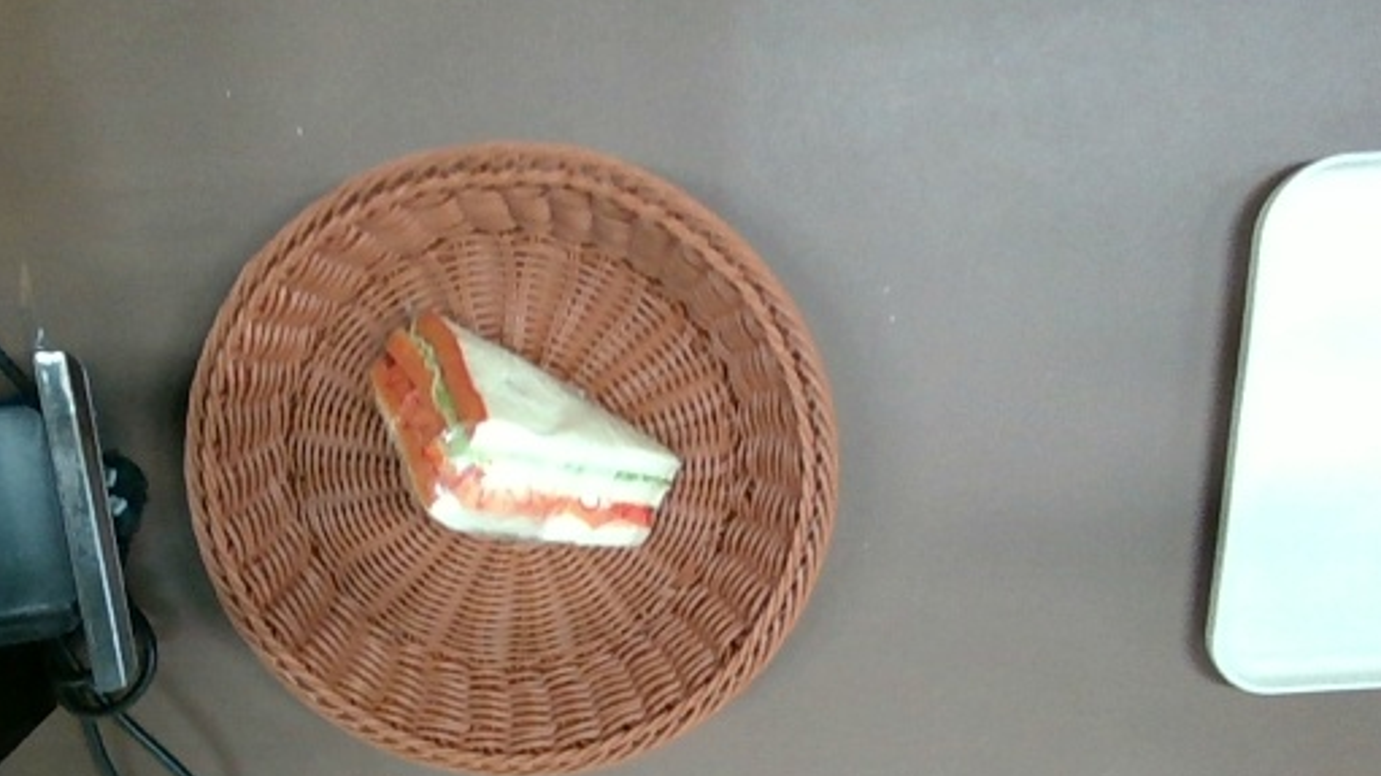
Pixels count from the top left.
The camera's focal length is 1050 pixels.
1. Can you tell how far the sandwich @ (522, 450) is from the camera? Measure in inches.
Roughly 15.8 inches from the viewpoint.
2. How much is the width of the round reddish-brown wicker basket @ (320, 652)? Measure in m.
About 0.295 meters across.
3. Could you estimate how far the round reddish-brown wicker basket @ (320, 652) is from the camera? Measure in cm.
Approximately 51.9 centimeters.
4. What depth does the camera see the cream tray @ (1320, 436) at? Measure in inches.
That's 20.2 inches.
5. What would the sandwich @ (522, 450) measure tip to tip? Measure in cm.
15.0 centimeters or so.
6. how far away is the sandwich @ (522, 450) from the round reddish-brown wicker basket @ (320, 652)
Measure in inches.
7.2 inches
